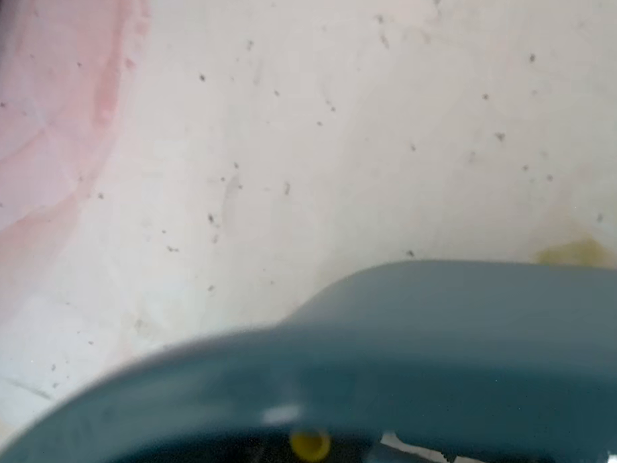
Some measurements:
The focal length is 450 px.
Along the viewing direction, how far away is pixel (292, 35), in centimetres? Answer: Roughly 9.5 centimetres from the viewpoint.
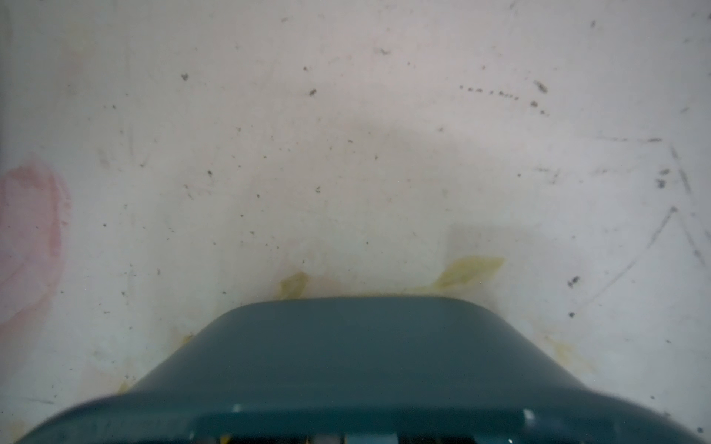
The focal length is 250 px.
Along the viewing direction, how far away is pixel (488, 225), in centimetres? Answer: Roughly 10.1 centimetres from the viewpoint.
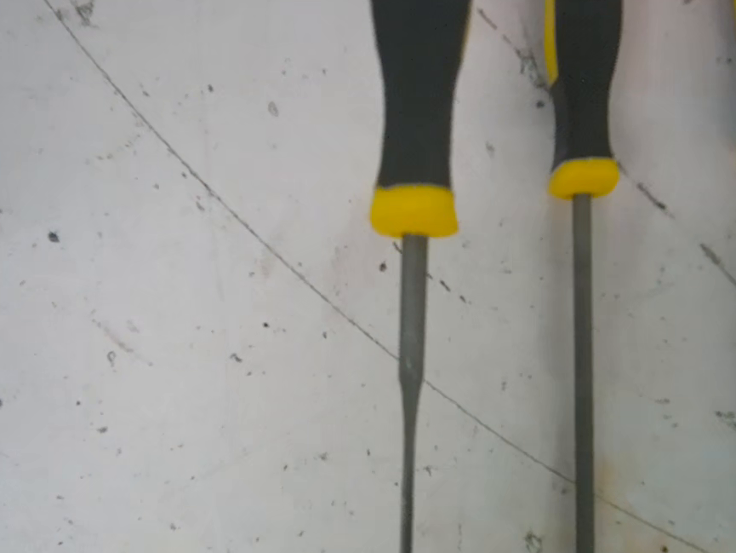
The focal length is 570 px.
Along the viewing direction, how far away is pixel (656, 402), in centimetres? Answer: Roughly 12.7 centimetres from the viewpoint.
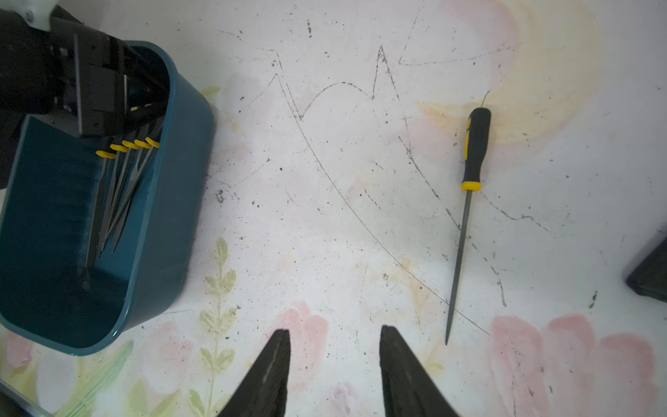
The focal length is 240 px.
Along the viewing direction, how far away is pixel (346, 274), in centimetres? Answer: Roughly 21.6 centimetres from the viewpoint.
